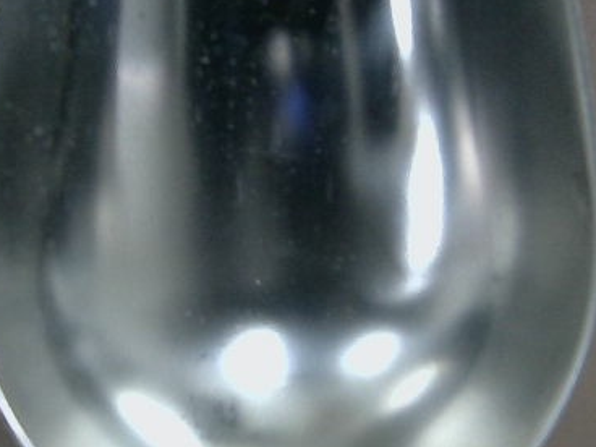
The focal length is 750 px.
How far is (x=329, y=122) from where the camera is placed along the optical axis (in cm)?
13.8

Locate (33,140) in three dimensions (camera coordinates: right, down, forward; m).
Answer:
(-0.046, -0.015, 0.126)

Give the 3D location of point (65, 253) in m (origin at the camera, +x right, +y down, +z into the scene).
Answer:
(-0.040, 0.005, 0.127)

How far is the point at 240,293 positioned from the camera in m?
0.133

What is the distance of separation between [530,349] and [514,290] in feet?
0.035

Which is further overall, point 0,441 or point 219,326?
point 0,441

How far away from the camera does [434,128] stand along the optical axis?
140mm

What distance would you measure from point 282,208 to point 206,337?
0.027 meters

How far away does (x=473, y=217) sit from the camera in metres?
0.139

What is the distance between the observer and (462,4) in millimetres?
140

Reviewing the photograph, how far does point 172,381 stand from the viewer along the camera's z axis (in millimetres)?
126

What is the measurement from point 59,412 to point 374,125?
2.93 inches

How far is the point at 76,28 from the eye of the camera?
12.8 centimetres

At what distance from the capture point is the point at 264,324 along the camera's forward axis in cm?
13.3

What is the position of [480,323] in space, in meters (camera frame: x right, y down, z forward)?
(0.032, 0.018, 0.136)

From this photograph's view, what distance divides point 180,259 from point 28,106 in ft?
0.122

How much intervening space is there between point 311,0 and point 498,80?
3.6cm

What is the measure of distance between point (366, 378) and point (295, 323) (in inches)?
0.61

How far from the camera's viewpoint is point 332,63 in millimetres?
138

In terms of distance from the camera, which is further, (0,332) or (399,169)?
(399,169)
